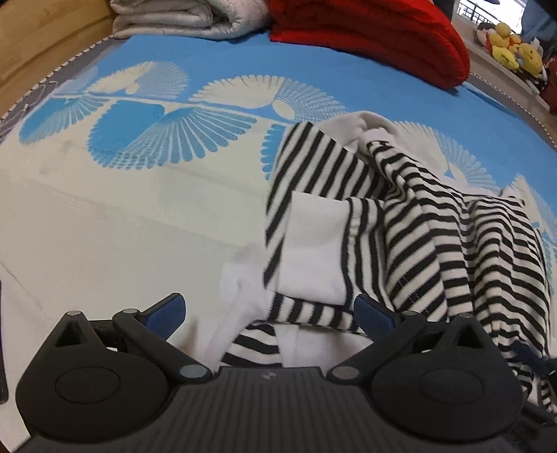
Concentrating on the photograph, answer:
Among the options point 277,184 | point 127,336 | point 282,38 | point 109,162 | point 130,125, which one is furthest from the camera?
point 282,38

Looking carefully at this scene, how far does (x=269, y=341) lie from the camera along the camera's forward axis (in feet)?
0.581

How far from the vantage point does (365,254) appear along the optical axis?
22.4 cm

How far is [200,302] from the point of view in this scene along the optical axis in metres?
0.209

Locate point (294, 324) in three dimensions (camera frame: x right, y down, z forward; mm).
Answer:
(17, 69, 188)

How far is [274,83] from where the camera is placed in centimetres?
42.0

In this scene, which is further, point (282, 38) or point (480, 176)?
point (282, 38)

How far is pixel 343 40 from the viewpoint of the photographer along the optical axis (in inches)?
20.71

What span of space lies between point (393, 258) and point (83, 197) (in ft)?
1.143

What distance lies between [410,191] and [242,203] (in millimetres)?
169

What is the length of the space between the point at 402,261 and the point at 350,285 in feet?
0.164

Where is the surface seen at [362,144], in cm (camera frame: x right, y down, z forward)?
(10.2, -9.9, 26.7)

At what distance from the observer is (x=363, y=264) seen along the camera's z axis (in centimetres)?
21.8

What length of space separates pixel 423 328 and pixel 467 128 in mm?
588

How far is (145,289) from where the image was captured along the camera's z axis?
21.0cm

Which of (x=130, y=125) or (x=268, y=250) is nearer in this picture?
(x=268, y=250)

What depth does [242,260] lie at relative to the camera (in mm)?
233

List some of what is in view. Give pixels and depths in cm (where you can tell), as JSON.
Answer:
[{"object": "bed sheet", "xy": [122, 216], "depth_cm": 24.8}, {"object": "red knitted blanket", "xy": [376, 35], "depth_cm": 48.1}, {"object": "black-and-white striped garment", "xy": [434, 237]}, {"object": "folded grey quilt", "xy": [181, 17], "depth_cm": 52.2}]
